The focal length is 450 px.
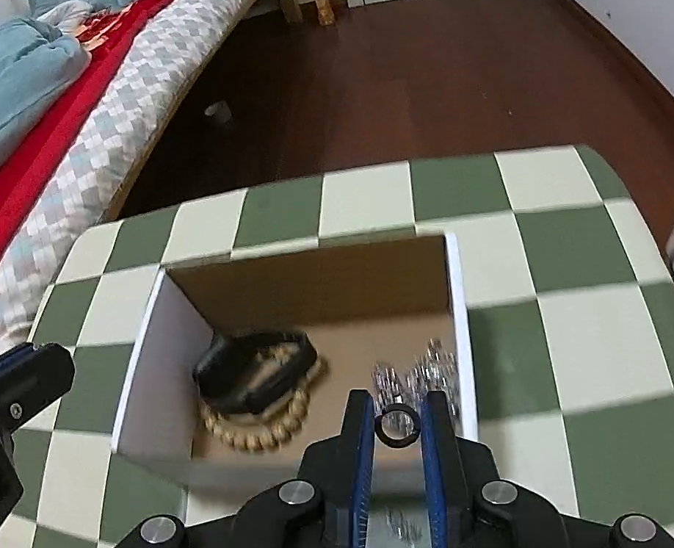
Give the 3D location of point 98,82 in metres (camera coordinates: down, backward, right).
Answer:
(-0.356, -0.713, -0.457)

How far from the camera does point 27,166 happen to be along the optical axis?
0.565 metres

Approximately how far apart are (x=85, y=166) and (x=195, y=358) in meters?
0.454

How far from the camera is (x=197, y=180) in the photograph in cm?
129.2

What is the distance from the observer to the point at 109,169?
60.4 cm

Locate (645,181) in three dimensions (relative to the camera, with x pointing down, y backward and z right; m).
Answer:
(-0.229, -0.879, 0.724)

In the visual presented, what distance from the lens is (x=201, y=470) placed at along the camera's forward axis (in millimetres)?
204

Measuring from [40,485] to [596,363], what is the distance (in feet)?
1.389

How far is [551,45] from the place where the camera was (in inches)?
53.72

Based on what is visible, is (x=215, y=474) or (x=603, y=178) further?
(x=603, y=178)

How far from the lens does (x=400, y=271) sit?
0.262m

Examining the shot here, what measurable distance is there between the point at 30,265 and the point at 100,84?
42.1 centimetres

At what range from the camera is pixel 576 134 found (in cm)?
103.1

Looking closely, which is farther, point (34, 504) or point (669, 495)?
point (34, 504)

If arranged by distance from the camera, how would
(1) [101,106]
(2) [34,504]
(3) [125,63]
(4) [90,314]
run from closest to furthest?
(2) [34,504], (4) [90,314], (1) [101,106], (3) [125,63]

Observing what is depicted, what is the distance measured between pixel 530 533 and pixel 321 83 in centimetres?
159.7

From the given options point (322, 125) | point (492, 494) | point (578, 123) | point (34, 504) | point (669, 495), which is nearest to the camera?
point (492, 494)

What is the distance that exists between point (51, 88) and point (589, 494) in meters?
0.966

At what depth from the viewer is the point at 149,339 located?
25.1 cm

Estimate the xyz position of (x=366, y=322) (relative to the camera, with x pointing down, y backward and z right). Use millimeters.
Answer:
(32, -299, 19)

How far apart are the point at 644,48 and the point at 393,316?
53.23 inches

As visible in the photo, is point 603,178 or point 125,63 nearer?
point 603,178

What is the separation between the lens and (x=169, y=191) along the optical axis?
1299 millimetres
